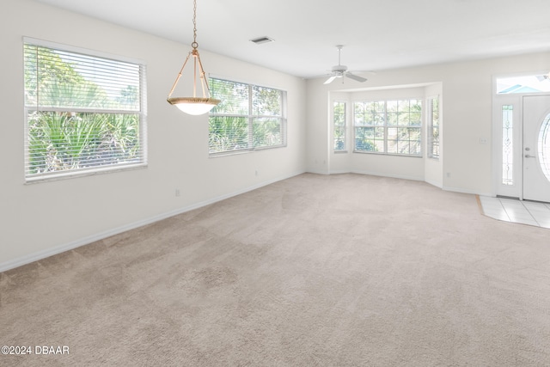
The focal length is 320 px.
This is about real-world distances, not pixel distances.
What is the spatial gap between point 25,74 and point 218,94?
3144 millimetres

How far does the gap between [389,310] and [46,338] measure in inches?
94.6

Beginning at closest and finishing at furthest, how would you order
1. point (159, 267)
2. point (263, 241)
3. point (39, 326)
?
point (39, 326) → point (159, 267) → point (263, 241)

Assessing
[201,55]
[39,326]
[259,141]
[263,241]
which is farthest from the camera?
[259,141]

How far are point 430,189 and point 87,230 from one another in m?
6.51

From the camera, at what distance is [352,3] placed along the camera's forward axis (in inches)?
135

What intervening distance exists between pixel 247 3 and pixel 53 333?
343cm

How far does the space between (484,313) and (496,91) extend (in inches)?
210

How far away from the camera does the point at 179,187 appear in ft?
17.0

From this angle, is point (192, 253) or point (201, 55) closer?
point (192, 253)

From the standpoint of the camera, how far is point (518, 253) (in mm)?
3479

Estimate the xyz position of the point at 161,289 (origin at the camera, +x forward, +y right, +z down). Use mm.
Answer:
(2770, -985, 921)

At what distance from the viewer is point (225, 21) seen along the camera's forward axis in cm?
396

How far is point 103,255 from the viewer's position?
3.54 meters

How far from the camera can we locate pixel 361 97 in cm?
888

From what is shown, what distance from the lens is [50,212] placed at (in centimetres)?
354

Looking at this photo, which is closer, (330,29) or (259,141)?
(330,29)

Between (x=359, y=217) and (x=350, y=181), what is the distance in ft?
10.0

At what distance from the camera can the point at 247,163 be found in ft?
22.5

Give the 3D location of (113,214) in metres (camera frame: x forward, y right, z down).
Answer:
(4.20, -2.14, 0.41)

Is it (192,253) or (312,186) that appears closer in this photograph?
(192,253)

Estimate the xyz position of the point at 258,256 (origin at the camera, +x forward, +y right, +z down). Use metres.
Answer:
(3.47, -0.18, 0.80)

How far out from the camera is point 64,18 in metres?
3.57
